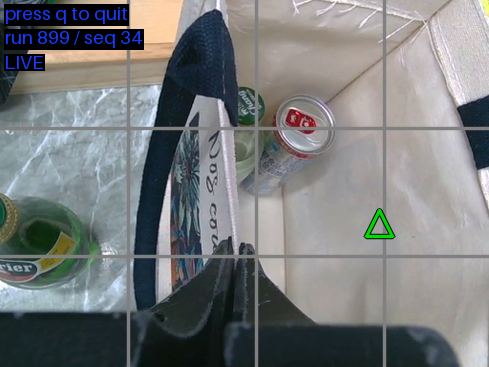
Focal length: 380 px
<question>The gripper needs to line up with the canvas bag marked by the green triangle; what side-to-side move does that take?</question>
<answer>That's 10.0 centimetres right.</answer>
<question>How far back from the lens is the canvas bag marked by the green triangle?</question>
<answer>The canvas bag marked by the green triangle sits about 28.3 centimetres away.</answer>
